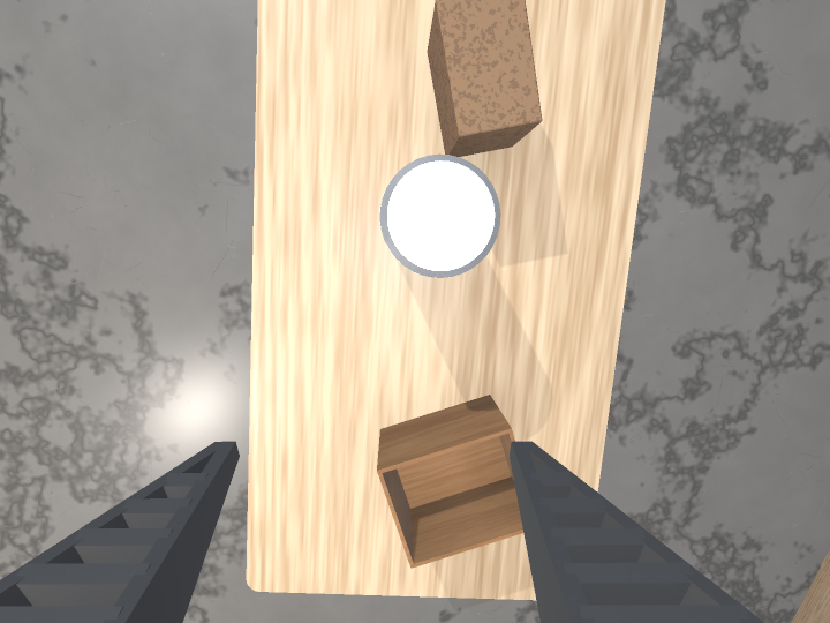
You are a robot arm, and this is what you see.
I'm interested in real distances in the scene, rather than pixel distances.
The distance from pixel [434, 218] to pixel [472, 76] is 10.4 centimeters.
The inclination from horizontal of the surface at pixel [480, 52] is 0°.
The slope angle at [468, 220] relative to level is 0°.
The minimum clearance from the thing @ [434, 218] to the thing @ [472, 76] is 2.1 centimeters.
